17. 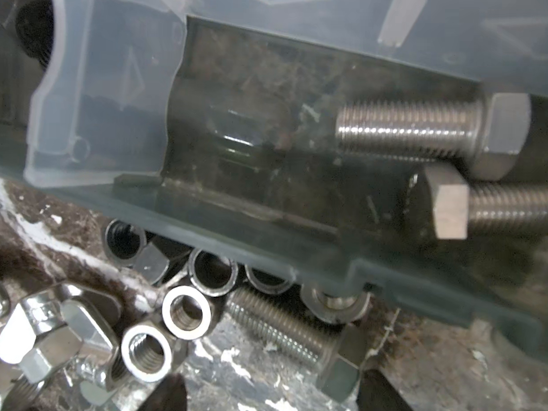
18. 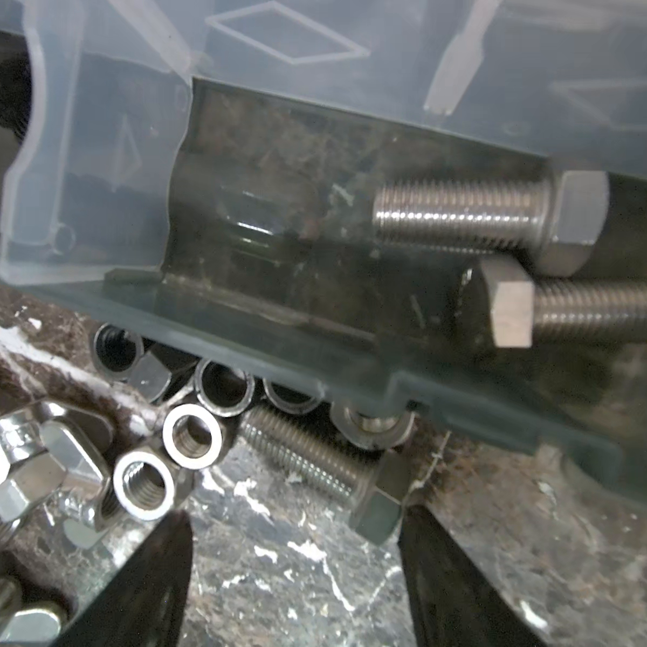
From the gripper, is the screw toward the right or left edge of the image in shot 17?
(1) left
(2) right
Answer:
(2)
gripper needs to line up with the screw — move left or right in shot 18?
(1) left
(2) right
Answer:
(2)
